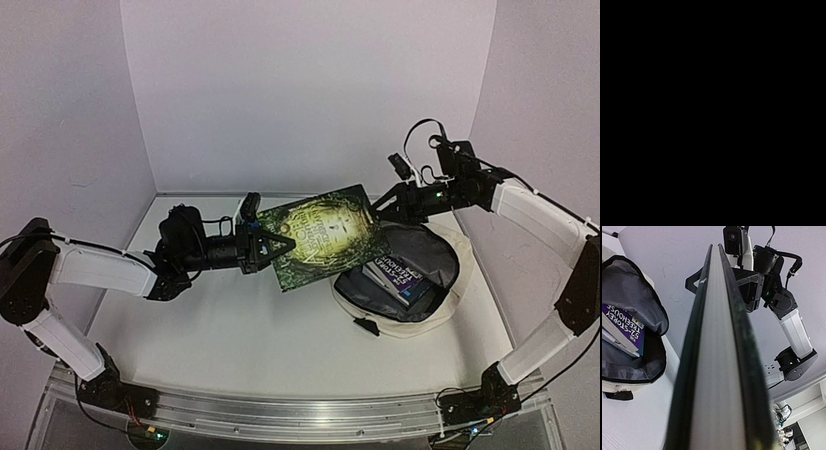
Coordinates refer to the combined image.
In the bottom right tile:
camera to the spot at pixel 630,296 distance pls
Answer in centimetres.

35.1 centimetres, roughly.

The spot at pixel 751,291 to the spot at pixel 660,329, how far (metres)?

Somewhere around 0.287 metres.

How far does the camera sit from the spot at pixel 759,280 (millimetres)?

That's 254 millimetres.

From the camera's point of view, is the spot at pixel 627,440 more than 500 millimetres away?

no

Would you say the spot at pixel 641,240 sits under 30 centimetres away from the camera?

no

